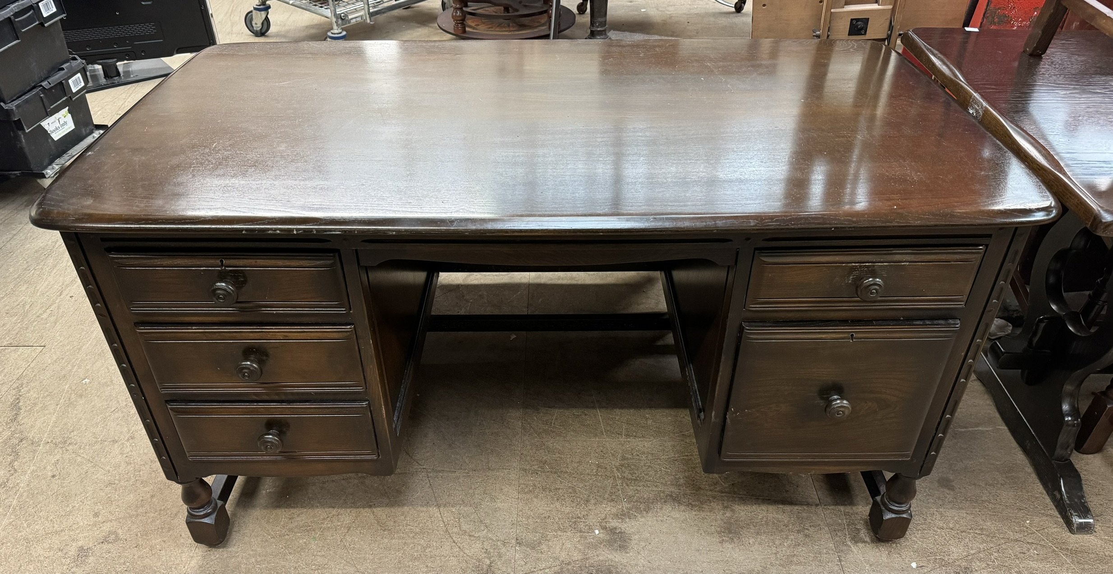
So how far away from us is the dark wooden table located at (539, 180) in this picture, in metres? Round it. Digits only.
1.37

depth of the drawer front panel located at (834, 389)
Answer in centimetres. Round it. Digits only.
150

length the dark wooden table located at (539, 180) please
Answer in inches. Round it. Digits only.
64

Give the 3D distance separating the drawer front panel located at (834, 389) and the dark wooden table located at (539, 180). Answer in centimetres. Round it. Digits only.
60

